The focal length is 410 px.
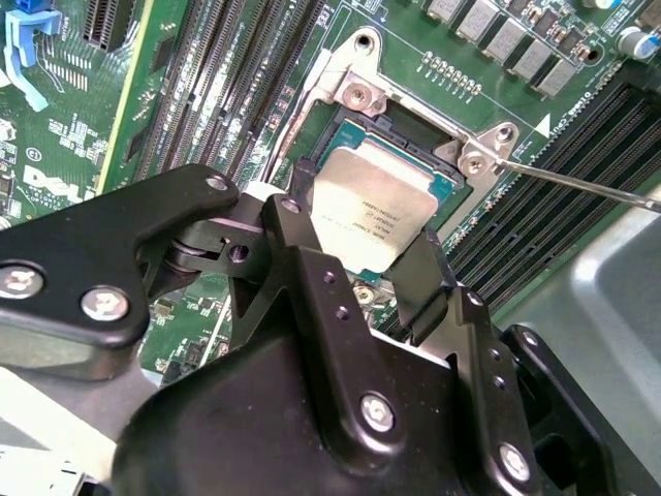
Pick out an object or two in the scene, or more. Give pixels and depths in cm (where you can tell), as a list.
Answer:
- thin wire locking lever (578, 181)
- cpu (372, 202): 14.3 cm

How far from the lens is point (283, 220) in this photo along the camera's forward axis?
0.334ft

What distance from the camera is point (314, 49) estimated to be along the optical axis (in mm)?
121

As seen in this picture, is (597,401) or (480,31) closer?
(480,31)

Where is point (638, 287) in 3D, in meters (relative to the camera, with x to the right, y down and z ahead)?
(0.111, 0.015, 0.145)

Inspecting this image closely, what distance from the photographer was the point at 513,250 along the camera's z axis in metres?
0.16

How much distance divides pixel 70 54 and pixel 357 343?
12.3 cm

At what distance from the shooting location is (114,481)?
2.09 inches

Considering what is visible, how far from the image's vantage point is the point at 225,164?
142 mm

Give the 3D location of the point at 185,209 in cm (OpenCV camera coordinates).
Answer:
(-3.2, -0.8, 9.0)

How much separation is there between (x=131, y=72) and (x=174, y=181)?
2.7 cm

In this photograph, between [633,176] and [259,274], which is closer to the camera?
[259,274]

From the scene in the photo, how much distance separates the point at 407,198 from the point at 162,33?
0.09m

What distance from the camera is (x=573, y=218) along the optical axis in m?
0.15

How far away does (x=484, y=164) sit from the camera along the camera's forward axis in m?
0.14

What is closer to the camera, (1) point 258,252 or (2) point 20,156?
(1) point 258,252

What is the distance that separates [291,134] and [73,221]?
7.9cm

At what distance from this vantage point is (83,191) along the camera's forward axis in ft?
0.50
